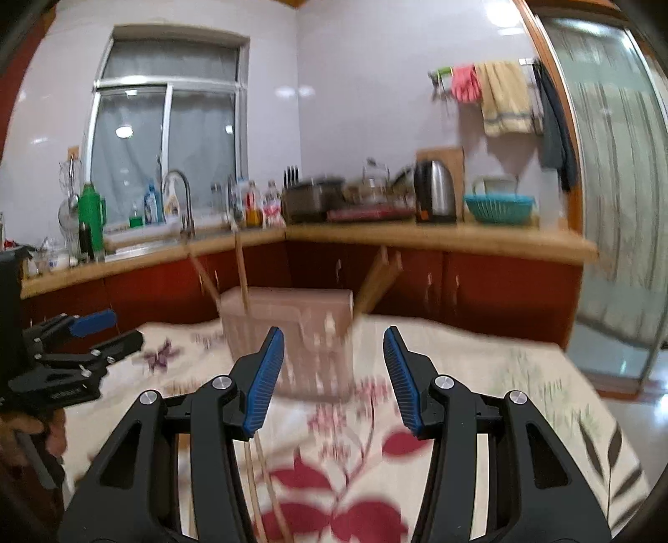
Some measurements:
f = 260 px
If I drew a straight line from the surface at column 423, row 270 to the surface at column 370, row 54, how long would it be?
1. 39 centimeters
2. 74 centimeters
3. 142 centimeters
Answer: 3. 142 centimeters
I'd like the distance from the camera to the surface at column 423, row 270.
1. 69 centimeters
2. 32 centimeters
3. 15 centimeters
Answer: 1. 69 centimeters
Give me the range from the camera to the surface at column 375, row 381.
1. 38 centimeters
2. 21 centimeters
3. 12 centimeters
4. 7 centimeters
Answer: 1. 38 centimeters
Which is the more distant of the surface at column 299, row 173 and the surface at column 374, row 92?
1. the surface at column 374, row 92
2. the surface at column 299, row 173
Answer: 2. the surface at column 299, row 173
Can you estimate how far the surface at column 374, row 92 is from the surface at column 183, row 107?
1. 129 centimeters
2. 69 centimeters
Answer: 1. 129 centimeters
